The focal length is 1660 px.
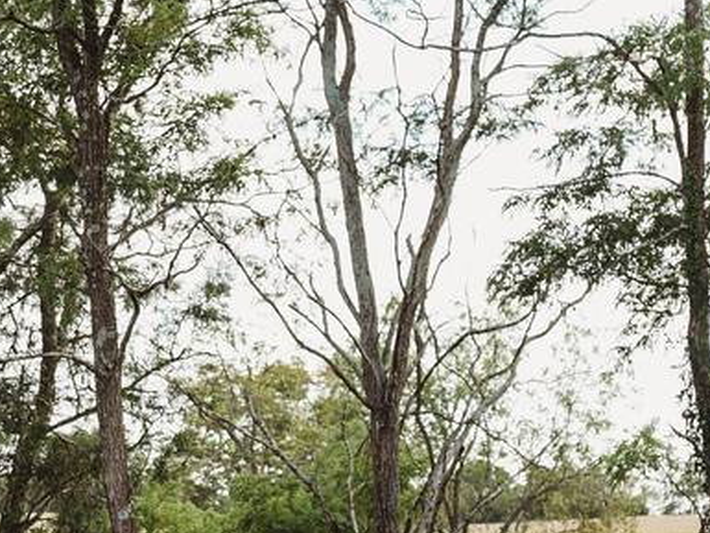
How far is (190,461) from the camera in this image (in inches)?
956

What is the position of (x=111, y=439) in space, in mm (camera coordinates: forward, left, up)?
(15420, 2257, -1605)

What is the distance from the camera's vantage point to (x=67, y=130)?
18882 mm

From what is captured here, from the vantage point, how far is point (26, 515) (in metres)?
20.8

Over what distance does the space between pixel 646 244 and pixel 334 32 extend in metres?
4.32

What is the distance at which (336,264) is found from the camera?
1873 cm

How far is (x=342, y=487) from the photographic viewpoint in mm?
24937

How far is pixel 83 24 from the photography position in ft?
52.7

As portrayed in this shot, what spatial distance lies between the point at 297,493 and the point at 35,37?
930 centimetres

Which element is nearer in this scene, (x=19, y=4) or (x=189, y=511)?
(x=19, y=4)

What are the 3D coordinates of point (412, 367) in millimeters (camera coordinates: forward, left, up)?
(21925, -755, -1336)

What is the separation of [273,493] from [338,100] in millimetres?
7926

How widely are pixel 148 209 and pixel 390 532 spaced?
5.02m

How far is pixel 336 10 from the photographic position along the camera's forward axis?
1821 cm

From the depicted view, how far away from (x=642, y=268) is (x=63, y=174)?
294 inches

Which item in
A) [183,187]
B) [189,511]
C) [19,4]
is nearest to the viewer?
[19,4]

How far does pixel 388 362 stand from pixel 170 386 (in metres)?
2.88

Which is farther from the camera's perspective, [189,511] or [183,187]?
[189,511]

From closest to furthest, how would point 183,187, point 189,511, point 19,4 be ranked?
point 19,4
point 183,187
point 189,511

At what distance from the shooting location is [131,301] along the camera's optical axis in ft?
61.3

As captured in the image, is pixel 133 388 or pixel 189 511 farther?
pixel 189 511

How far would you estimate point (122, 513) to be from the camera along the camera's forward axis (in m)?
15.2

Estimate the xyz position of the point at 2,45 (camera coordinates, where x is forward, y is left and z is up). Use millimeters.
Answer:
(18838, 4019, 2526)
